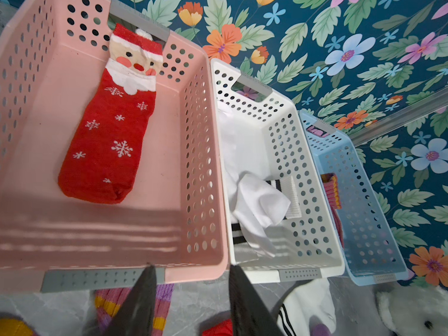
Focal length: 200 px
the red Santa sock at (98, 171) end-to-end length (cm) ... 22.1
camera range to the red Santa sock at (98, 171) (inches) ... 9.1
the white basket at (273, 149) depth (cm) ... 42.8
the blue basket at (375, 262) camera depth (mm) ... 416
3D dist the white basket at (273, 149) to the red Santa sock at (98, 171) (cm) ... 34.0
